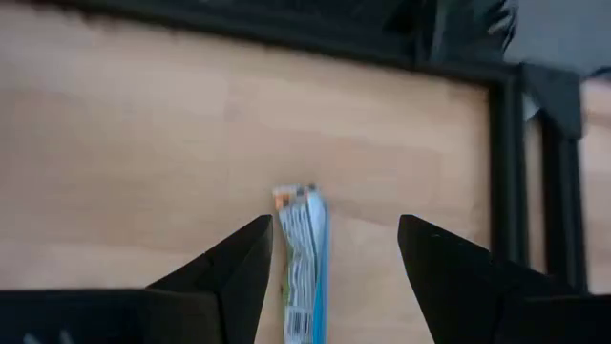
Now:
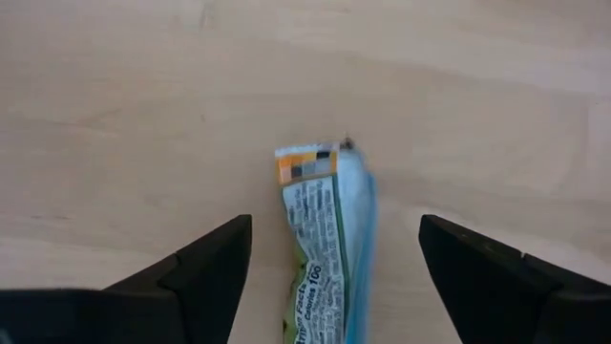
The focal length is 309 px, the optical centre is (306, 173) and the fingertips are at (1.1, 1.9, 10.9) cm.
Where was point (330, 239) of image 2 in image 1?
[306, 238]
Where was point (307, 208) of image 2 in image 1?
[293, 222]
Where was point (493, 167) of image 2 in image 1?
[391, 192]
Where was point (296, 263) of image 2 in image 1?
[287, 252]
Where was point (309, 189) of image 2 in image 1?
[294, 211]
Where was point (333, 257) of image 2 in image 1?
[308, 246]
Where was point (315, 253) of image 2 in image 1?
[298, 246]
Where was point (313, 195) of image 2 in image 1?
[296, 214]
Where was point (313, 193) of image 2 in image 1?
[296, 213]
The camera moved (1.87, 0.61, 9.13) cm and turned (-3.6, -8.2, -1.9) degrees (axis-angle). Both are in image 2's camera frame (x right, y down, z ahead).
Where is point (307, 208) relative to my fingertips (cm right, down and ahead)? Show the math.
In image 1: (293, 222)
Lens distortion: small
Corrected for the turn = (293, 222) rotated by (3.6, 8.2, 1.9) degrees = (336, 203)
Disparity in x = 336 - 307 = 29 px
Pixels from centre = 336 - 306 = 30 px
Depth = (focal length * move right - pixels from centre * move ahead) / disparity = (309 * 1.87 - 30 * 9.13) / 29 = (577.83 - 273.9) / 29 = 303.93 / 29 = 10.5 cm
Right of the camera = (x - centre x) * depth / focal length = (307 - 306) * 10.5 / 309 = 0.0 cm
Down from the camera = (y - centre y) * depth / focal length = (208 - 173) * 10.5 / 309 = 1.2 cm
Offset = (right, down, depth) - fingertips = (0.0, 1.2, 10.5) - (1.1, 1.9, 10.9) = (-1.1, -0.7, -0.4) cm
Between the fingers? yes
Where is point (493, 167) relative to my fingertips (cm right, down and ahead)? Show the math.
In image 1: (391, 192)
Lens distortion: small
Corrected for the turn = (391, 192) rotated by (3.6, 8.2, 1.9) degrees = (440, 177)
Disparity in x = 440 - 493 = -53 px
Pixels from centre = 440 - 306 = 134 px
Depth = (focal length * move right - pixels from centre * move ahead) / disparity = (309 * 1.87 - 134 * 9.13) / (-53) = (577.83 - 1223.42) / (-53) = -645.59 / (-53) = 12.2 cm
Right of the camera = (x - centre x) * depth / focal length = (493 - 306) * 12.2 / 309 = 7.4 cm
Down from the camera = (y - centre y) * depth / focal length = (167 - 173) * 12.2 / 309 = -0.2 cm
Offset = (right, down, depth) - fingertips = (7.4, -0.2, 12.2) - (1.1, 1.9, 10.9) = (6.3, -2.1, 1.3) cm
Between the fingers? no
